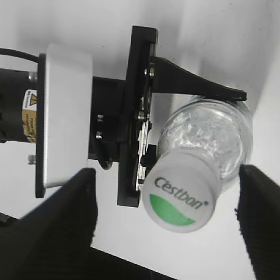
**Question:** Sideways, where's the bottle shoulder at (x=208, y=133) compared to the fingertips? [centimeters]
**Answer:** Probably 2.4 cm to the right.

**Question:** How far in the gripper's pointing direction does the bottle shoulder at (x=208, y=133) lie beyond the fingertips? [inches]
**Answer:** Something like 2.0 in.

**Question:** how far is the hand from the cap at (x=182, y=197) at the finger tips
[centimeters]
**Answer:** Looks like 0.8 cm.

